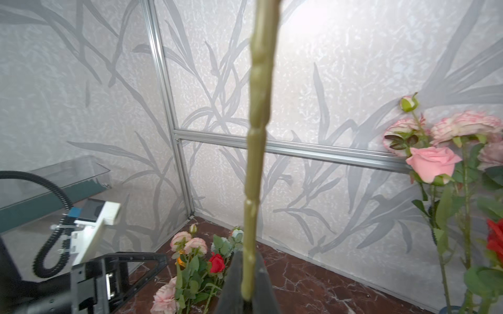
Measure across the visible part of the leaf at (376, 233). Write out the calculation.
Real size: about 11.8 cm
Opposite edges: (363, 247), (391, 219)
Apparent size = sqrt((391 - 363)^2 + (247 - 219)^2) = 40 px
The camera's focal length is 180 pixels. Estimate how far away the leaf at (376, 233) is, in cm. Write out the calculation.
Depth = focal length * real size / apparent size = 180 * 11.8 / 40 = 53.1 cm
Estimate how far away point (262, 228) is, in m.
0.73
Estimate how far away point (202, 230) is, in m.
0.79
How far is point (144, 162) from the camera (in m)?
0.70
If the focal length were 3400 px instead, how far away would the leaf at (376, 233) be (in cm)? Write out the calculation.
Depth = focal length * real size / apparent size = 3400 * 11.8 / 40 = 1003.0 cm
